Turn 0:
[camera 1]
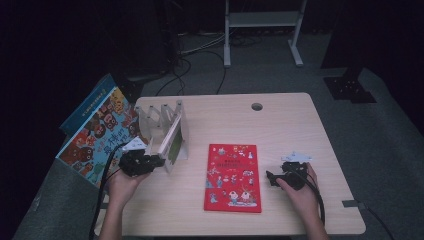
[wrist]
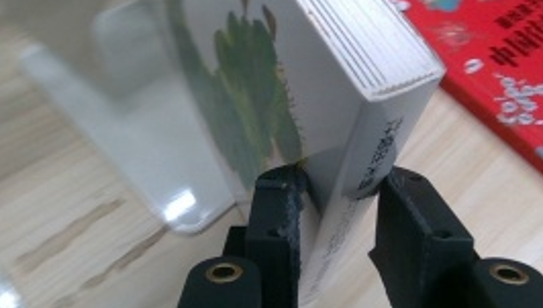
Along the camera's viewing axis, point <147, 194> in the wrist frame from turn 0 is 0.20 m out.
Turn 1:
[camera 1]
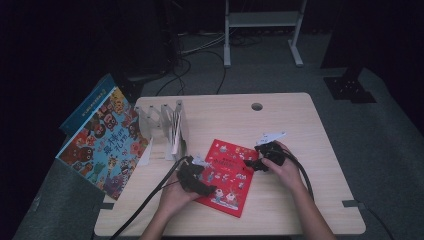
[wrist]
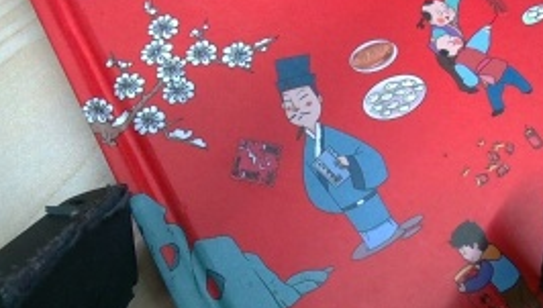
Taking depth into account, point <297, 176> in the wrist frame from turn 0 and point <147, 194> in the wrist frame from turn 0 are 0.12 m apart.
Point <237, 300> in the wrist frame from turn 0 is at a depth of 0.06 m.
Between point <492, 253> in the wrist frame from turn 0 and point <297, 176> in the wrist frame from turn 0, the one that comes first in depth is point <297, 176> in the wrist frame from turn 0.
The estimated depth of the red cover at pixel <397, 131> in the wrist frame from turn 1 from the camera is 0.10 m.
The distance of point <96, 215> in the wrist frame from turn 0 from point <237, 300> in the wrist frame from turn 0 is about 0.15 m.
